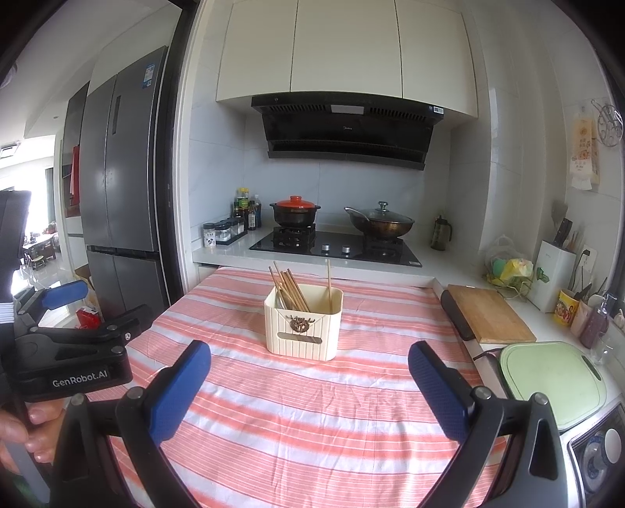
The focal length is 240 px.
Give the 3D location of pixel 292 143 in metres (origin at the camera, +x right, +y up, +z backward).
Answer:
(-0.085, 0.693, -1.187)

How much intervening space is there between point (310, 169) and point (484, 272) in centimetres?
109.0

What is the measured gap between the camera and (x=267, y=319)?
0.495m

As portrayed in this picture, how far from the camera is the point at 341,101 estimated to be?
2.802 ft

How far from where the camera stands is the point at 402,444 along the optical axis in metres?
0.301

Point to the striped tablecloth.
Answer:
[313, 410]

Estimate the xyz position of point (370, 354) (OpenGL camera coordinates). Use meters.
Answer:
(0.146, -0.197, -0.526)

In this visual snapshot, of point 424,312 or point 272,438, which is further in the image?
point 424,312

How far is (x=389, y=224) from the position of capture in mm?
985

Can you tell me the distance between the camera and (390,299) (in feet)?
2.557

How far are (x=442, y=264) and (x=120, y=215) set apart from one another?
1.604m

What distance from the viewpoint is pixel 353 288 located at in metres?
0.854

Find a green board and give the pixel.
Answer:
(551, 375)

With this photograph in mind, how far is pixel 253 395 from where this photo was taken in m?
0.405

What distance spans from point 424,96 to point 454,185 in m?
0.546

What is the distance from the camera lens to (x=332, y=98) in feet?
2.797

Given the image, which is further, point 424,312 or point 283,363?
point 424,312

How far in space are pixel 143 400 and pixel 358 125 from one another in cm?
128.2

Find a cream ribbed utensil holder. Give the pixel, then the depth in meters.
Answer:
[303,327], 0.480 meters

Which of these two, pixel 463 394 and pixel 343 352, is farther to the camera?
pixel 343 352
